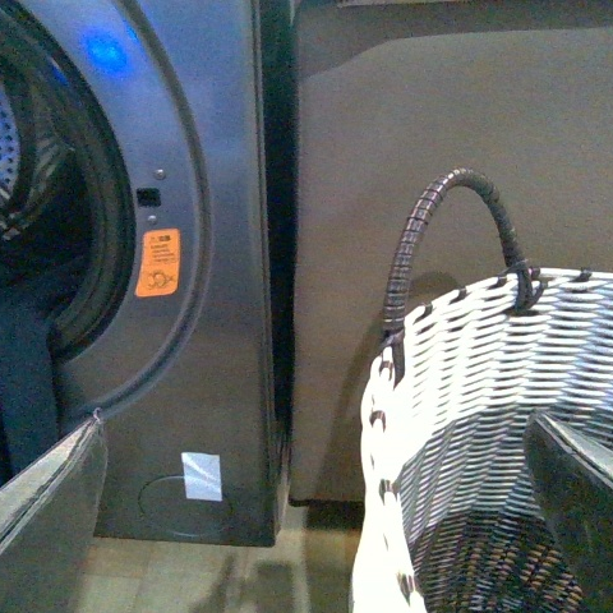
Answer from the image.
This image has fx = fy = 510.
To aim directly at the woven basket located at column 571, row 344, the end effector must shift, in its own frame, down.
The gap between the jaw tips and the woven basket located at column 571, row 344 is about 12.2 in.
